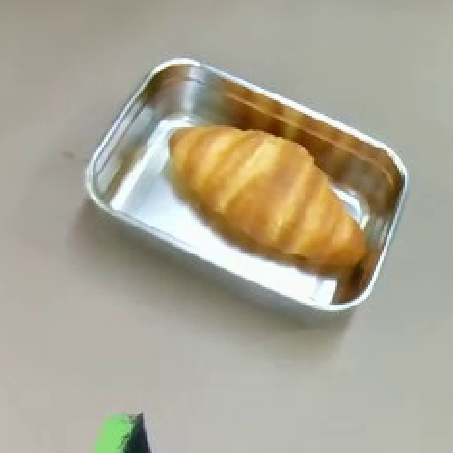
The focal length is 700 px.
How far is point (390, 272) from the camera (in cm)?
48.1
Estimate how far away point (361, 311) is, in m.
0.46
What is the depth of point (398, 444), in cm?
42.4
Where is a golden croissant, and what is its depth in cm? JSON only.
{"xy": [261, 187], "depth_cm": 43.7}
